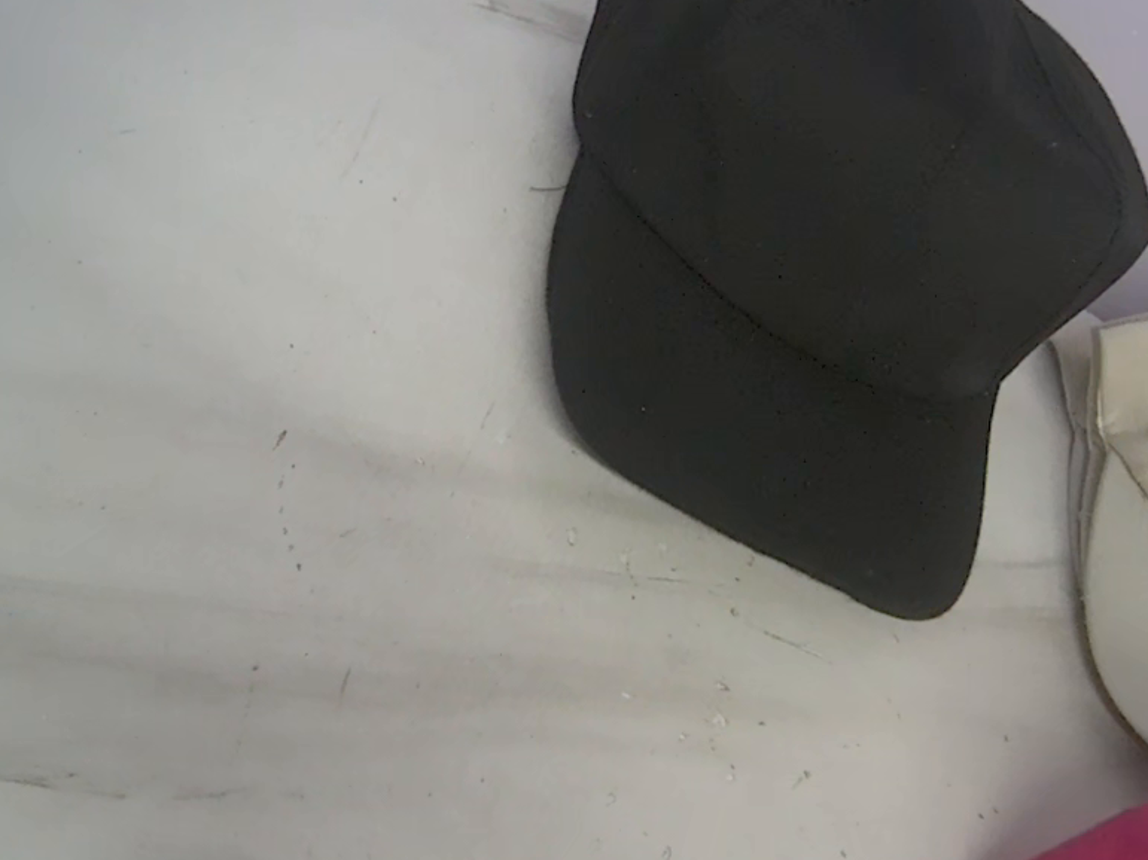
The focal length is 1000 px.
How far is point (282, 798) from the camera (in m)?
0.255
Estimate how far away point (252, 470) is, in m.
0.294
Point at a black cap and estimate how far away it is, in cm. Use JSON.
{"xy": [861, 198], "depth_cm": 31.6}
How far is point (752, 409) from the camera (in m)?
0.330
